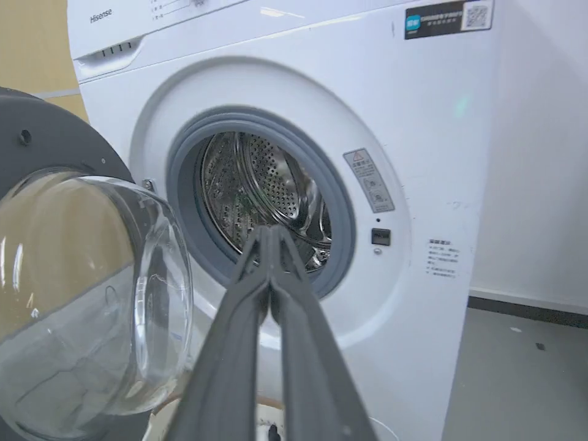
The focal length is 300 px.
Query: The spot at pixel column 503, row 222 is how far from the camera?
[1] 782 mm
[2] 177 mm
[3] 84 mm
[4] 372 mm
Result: [1]
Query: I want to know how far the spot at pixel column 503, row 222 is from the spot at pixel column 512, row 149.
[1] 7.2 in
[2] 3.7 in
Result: [1]
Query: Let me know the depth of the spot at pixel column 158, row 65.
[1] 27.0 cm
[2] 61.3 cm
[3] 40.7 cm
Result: [3]
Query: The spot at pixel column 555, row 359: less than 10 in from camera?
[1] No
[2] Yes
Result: [1]
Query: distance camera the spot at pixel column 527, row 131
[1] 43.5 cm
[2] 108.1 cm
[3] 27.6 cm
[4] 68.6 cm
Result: [4]
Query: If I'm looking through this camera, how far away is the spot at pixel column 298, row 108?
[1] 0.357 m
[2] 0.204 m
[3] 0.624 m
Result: [1]
